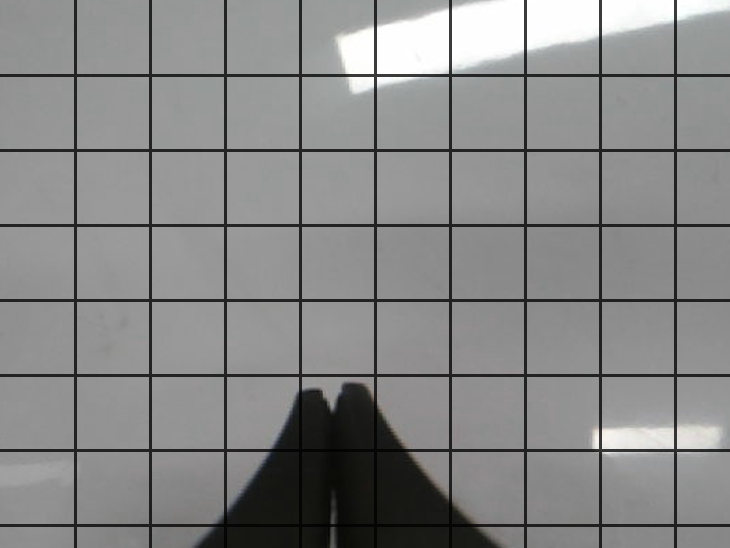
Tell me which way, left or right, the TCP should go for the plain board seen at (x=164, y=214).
Left.
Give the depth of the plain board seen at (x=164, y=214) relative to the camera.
20.8 cm.
